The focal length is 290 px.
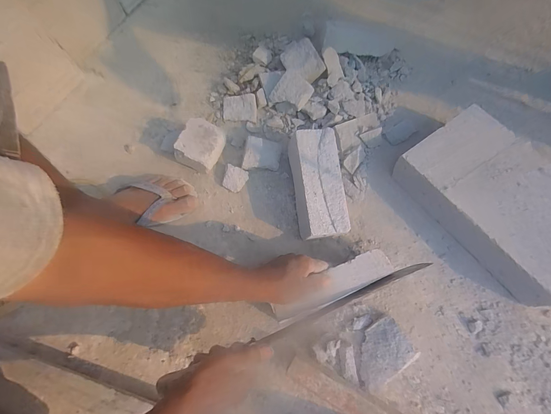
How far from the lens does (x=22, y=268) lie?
0.20 metres

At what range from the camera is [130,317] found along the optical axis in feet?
1.65

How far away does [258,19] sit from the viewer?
0.98m

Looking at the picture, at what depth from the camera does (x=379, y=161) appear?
59.6cm

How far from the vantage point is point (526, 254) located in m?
0.46

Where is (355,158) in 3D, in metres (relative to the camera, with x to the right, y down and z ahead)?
(0.165, -0.099, 0.586)

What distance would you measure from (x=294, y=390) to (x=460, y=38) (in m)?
0.87

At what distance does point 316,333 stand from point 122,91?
70.5cm

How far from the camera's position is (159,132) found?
646 millimetres

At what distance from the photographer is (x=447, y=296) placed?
0.51 m

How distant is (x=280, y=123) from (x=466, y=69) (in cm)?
46.9

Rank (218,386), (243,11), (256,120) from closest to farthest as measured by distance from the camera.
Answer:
(218,386) → (256,120) → (243,11)

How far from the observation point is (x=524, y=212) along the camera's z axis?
1.586ft

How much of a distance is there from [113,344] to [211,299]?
0.927 ft

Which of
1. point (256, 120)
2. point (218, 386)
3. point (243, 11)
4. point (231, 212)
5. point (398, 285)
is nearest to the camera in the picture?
point (218, 386)

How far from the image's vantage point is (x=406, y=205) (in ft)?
1.85

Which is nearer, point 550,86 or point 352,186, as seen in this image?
point 352,186

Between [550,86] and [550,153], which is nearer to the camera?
[550,153]

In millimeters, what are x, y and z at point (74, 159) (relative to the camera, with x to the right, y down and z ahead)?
(-439, -102, 623)

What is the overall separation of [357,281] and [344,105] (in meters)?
0.37

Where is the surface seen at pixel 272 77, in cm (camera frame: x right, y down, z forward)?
(-0.7, -28.7, 63.6)

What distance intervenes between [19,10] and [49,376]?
66.3 cm
